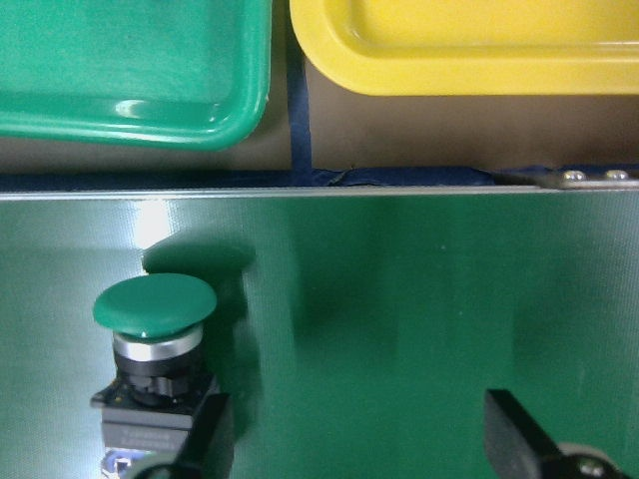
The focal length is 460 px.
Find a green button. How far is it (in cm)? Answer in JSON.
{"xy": [158, 304], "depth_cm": 15.6}
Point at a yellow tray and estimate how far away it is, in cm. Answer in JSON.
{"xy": [377, 47], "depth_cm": 20.7}
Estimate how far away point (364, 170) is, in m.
0.227
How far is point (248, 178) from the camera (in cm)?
23.1
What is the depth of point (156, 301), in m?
0.157
